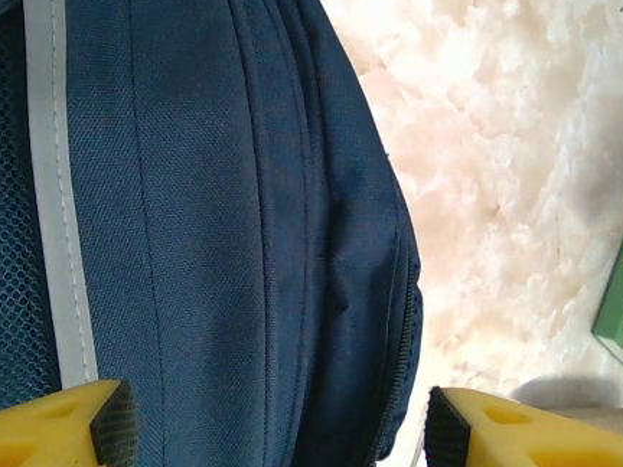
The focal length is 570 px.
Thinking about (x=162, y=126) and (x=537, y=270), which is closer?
(x=162, y=126)

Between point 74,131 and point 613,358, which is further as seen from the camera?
point 613,358

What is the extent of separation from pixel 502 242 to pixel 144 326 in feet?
0.852

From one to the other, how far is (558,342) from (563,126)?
156 mm

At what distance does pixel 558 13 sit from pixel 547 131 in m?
0.082

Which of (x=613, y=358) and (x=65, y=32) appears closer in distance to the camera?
(x=65, y=32)

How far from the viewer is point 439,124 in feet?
1.084

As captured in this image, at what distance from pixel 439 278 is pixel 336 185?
0.124 meters

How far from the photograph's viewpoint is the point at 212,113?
0.192 meters

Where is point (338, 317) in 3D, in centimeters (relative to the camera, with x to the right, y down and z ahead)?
(1.1, 3.7, 25.4)

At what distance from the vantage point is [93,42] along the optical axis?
0.168 metres

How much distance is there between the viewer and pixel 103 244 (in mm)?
178

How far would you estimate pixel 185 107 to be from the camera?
0.187 metres

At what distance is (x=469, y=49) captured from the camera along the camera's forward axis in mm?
341

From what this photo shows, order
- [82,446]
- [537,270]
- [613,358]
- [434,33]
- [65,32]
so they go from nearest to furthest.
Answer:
[82,446], [65,32], [434,33], [537,270], [613,358]

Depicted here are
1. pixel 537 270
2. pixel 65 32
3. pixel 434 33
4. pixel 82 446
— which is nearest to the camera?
pixel 82 446

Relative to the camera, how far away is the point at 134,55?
6.96 inches

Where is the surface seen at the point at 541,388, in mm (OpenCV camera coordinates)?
(163, 110, 418)

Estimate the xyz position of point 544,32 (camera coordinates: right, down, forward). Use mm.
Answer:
(157, -136, 385)

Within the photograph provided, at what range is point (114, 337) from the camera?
184mm

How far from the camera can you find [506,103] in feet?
1.202

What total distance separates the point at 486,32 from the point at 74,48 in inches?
10.44

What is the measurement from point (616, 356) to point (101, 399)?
0.493 metres
